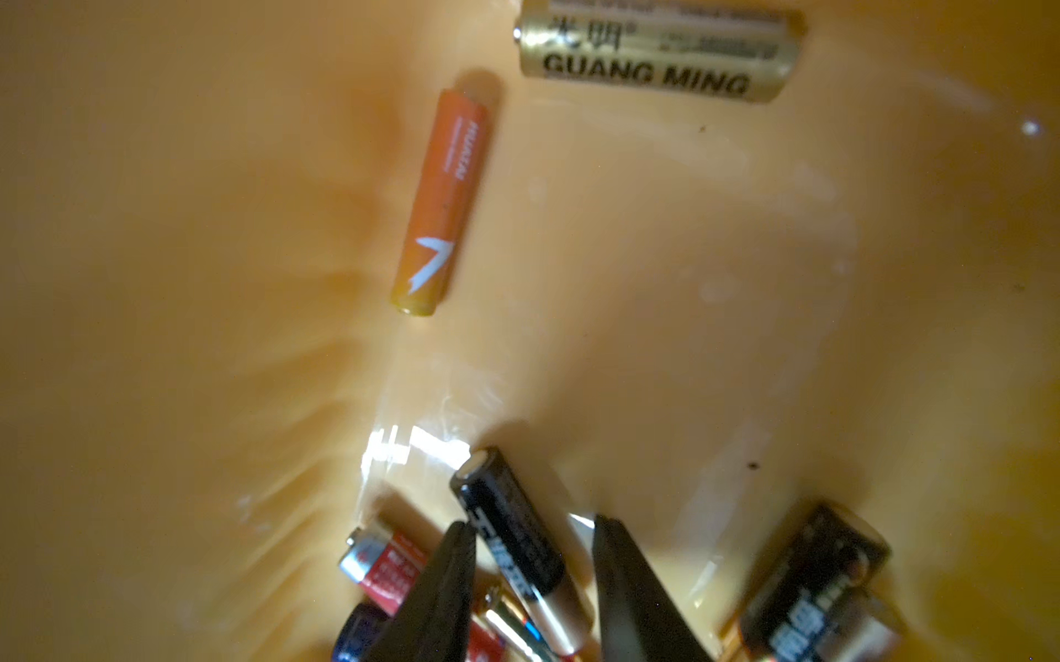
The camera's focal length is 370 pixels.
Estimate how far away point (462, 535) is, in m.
0.09
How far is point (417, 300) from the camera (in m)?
0.08
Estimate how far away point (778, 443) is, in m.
0.09
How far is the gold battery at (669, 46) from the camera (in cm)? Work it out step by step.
True size ≈ 4.9 cm
Edge pixels: (513, 32), (797, 59)
Apparent size = √((797 − 513)² + (59 − 32)²) = 285 px
Distance = focal length × true size ÷ apparent size = 370 × 4.9 ÷ 285 = 6.4 cm
